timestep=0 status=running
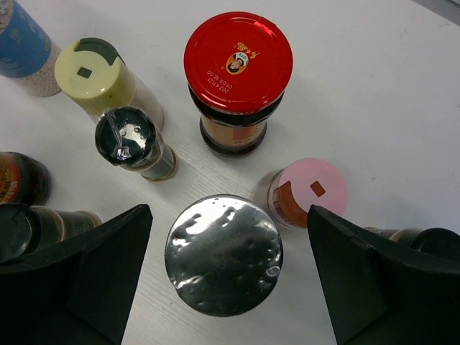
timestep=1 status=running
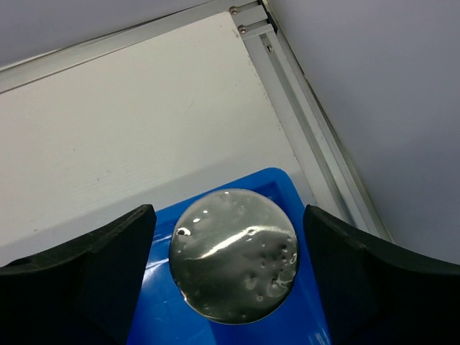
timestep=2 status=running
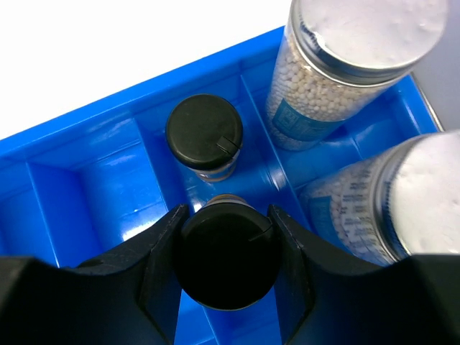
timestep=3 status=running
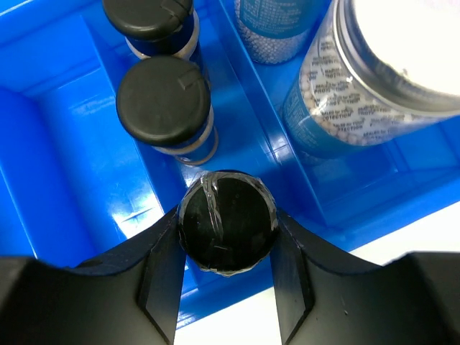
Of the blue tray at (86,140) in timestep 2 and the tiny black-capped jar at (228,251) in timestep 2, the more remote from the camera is the blue tray.
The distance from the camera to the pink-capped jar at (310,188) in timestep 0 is 18.2 cm.
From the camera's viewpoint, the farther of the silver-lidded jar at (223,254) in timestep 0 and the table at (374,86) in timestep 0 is the table.
